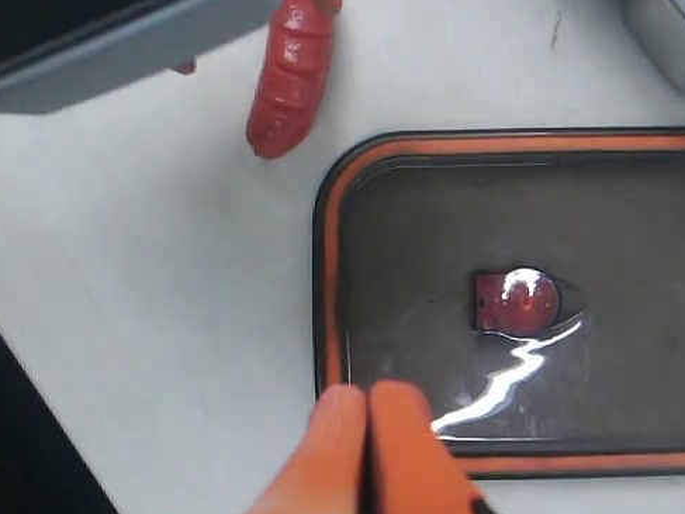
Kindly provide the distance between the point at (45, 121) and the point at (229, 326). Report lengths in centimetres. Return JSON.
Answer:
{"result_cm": 12.3}
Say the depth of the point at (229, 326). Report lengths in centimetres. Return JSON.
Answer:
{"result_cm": 31.5}
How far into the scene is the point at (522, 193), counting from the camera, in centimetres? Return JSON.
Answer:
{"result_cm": 31.5}
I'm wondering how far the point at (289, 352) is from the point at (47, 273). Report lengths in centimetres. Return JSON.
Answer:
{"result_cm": 11.3}
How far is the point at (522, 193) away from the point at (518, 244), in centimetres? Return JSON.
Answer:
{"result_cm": 2.3}
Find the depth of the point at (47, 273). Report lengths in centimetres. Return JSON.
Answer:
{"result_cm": 31.7}
